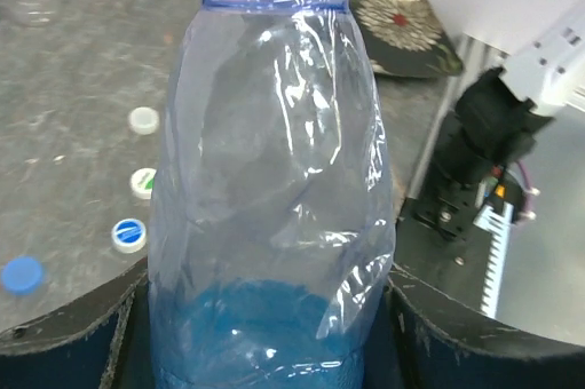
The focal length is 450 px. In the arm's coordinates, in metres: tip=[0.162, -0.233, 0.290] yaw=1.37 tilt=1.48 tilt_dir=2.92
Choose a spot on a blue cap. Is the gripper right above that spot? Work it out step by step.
Blue cap: at (21, 276)
Going straight down, the gripper lands at: (266, 245)
Gap right in the image ≈ -0.172 m
Gap up in the image ≈ 0.088 m (as if seen from straight overhead; perspective puts the point's pixel below the landing spot)
Image right, in the arm's axes = (cos(yaw), sin(yaw)) = (cos(1.37), sin(1.37)) = (0.199, 0.980)
Image up, in the arm's axes = (-sin(yaw), cos(yaw)) = (-0.980, 0.199)
Move = gap right × image right + gap up × image up = -0.172 × (0.199, 0.980) + 0.088 × (-0.980, 0.199) = (-0.120, -0.151) m
New position = tip + move = (0.162, -0.233) + (-0.120, -0.151) = (0.042, -0.384) m
Distance to move = √((-0.120)² + (-0.151)²) = 0.193 m
Lined up (within 0.02 m)? 0.193 ≥ 0.02, so no
